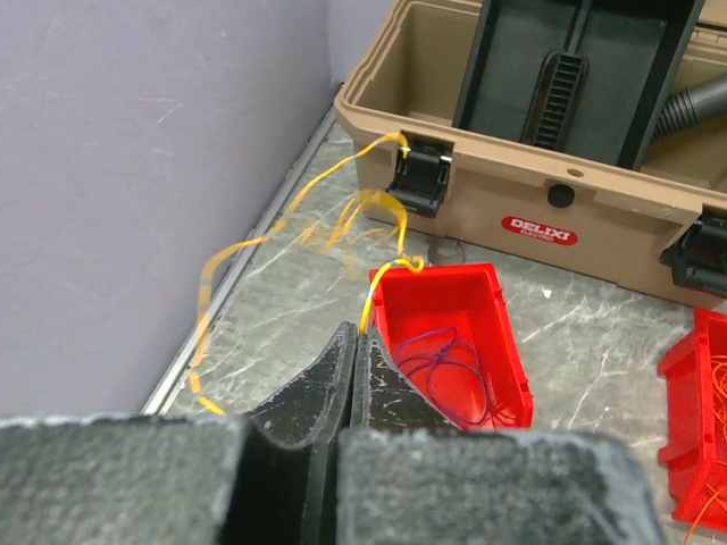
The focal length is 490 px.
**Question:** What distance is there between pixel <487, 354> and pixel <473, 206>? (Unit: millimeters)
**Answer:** 154 millimeters

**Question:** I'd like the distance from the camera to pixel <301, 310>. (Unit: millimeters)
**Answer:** 537 millimeters

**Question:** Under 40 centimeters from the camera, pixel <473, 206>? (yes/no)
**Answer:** no

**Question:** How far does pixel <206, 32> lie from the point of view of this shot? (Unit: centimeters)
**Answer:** 44.3 centimeters

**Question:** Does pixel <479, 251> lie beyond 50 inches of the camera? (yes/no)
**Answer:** no

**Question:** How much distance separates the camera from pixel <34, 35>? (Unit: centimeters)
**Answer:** 30.0 centimeters

